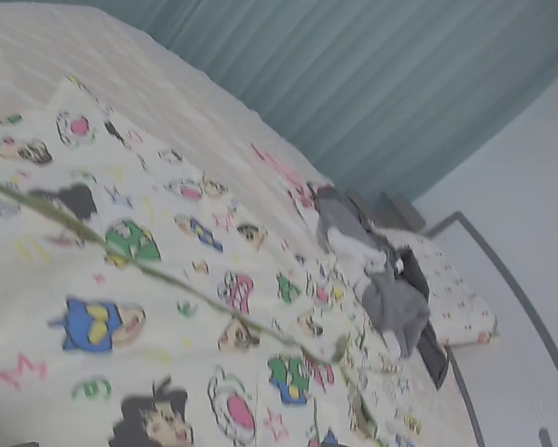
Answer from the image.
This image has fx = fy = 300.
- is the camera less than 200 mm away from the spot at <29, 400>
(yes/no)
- Yes.
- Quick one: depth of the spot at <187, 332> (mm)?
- Close to 184 mm.
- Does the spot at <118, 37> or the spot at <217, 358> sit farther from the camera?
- That's the spot at <118, 37>.
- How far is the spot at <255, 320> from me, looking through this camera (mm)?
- Looks like 254 mm.
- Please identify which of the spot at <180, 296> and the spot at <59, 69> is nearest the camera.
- Should be the spot at <180, 296>.
